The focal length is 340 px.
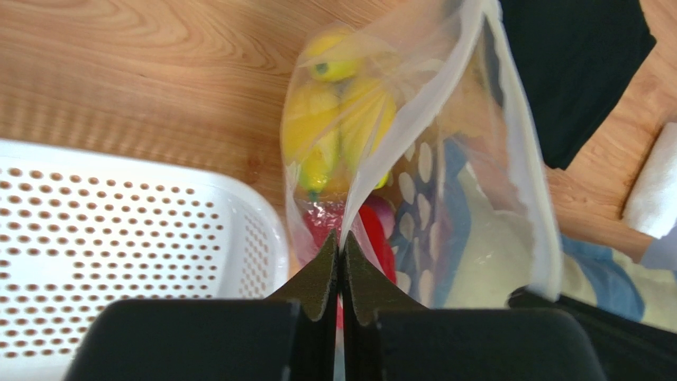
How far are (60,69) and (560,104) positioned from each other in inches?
20.56

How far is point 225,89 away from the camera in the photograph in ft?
0.97

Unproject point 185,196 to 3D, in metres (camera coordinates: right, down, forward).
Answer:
(-0.141, 0.002, 0.305)

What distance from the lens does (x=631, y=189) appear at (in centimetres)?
58.6

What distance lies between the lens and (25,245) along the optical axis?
0.882ft

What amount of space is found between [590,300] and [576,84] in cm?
26.7

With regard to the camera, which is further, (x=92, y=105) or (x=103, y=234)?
(x=103, y=234)

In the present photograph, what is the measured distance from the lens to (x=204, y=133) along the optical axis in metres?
0.30

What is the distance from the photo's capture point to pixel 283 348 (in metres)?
0.03

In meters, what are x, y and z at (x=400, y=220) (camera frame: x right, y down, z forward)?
(0.057, 0.027, 0.344)

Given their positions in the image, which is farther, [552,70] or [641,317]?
[641,317]

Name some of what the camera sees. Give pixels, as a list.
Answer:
- bag [445, 159]

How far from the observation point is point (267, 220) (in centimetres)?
25.2

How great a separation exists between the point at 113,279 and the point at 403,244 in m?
0.27

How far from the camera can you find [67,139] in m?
0.26

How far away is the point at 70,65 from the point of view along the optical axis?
0.820 ft

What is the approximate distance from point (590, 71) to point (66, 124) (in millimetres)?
570

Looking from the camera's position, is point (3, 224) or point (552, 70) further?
point (552, 70)
